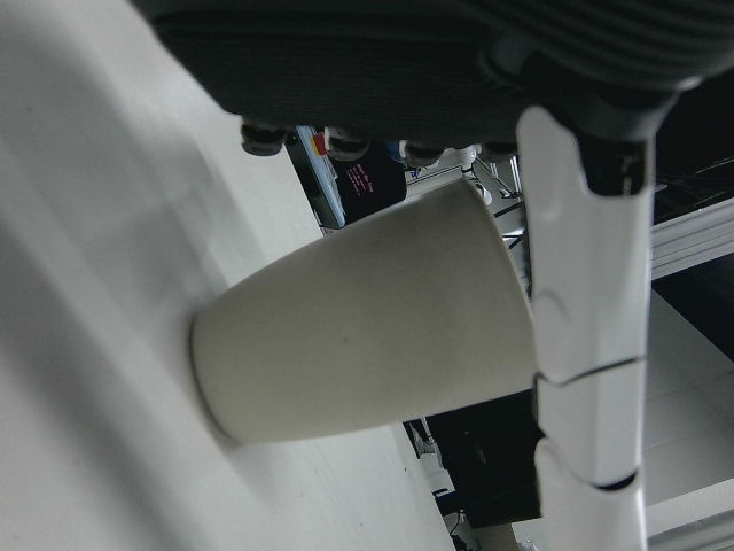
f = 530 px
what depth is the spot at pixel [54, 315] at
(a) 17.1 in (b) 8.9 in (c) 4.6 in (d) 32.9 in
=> (c) 4.6 in
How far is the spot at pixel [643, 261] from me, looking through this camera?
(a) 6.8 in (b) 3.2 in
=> (b) 3.2 in
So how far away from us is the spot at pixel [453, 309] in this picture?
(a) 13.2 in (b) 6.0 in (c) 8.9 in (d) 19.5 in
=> (b) 6.0 in
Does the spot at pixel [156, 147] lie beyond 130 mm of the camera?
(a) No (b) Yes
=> (b) Yes
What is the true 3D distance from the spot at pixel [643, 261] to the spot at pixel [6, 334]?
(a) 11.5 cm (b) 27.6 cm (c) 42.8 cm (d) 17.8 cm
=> (a) 11.5 cm
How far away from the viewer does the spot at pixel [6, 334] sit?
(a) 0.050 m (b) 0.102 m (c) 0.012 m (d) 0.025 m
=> (b) 0.102 m
